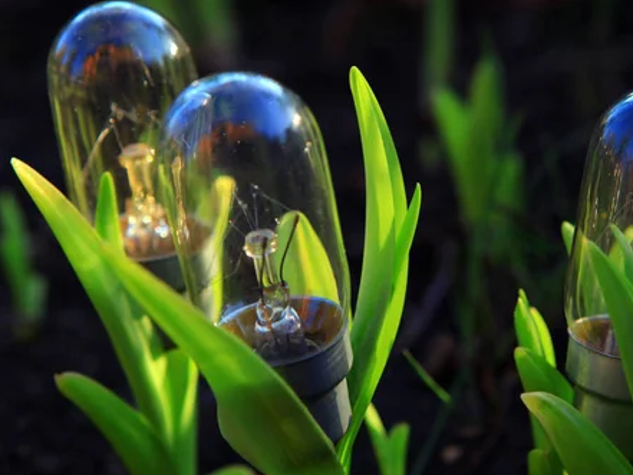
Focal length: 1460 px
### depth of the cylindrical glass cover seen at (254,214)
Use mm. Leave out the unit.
175

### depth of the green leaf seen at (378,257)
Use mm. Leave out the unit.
166

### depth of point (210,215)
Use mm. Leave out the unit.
175

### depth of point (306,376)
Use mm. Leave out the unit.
158

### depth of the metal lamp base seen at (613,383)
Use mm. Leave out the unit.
164

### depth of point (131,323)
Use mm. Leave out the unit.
183

